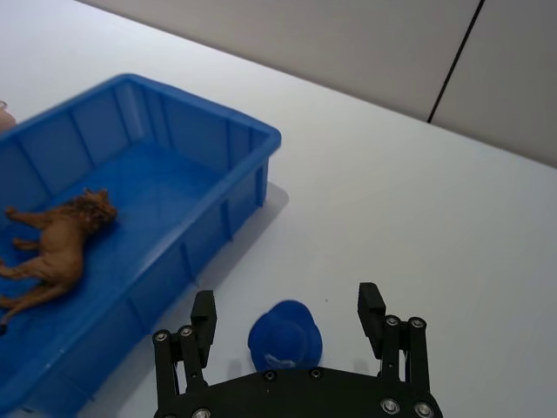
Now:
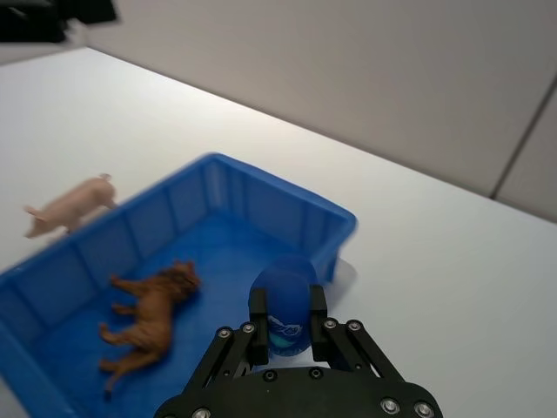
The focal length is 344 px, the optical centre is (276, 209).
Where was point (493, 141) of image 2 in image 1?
[427, 60]
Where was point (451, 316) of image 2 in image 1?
[380, 232]
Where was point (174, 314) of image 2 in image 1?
[85, 244]
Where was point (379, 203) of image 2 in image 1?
[315, 129]
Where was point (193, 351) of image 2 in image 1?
[109, 281]
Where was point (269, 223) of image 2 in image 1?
[194, 150]
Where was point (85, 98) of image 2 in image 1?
out of view
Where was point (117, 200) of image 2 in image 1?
hidden
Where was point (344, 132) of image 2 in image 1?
[281, 60]
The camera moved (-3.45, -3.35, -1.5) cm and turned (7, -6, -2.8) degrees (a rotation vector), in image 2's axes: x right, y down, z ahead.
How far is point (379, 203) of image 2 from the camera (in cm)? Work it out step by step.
Match in image 1: (315, 129)
Lens distortion: small
With the camera's turn undone = (315, 129) rotated by (-7, 6, 2.8) degrees = (354, 174)
Parallax in y = 174 − 203 = -29 px
Pixels from centre = 174 − 209 = -35 px
Depth = (focal length × move down − pixels from centre × move ahead) ÷ parallax = (344 × (-3.35) − (-35) × (-1.5)) ÷ (-29) = (-1152.4 − 52.5) ÷ (-29) = -1204.9 ÷ (-29) = 41.5 cm
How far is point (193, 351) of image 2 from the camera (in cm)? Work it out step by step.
Match in image 1: (109, 281)
Lens distortion: small
With the camera's turn undone = (109, 281) rotated by (-7, 6, 2.8) degrees = (143, 315)
Parallax in x = 143 − 193 = -50 px
Pixels from centre = 143 − 276 = -133 px
Depth = (focal length × move right − pixels from centre × move ahead) ÷ parallax = (344 × (-3.45) − (-133) × (-1.5)) ÷ (-50) = (-1186.8 − 199.5) ÷ (-50) = -1386.3 ÷ (-50) = 27.7 cm
